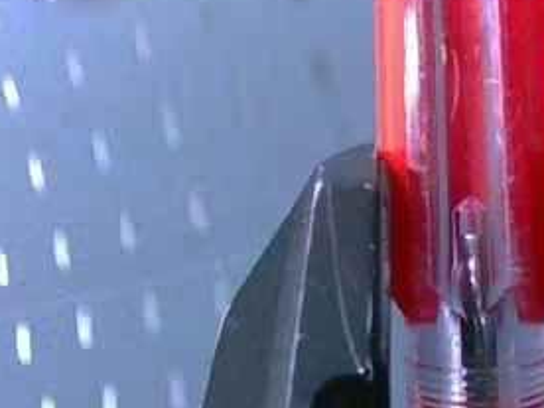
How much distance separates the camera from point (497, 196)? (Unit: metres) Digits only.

0.09

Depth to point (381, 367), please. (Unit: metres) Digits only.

0.07

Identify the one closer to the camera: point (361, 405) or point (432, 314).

point (361, 405)

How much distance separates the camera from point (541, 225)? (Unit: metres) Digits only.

0.09

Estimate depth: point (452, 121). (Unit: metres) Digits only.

0.09

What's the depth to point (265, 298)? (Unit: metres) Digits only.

0.07

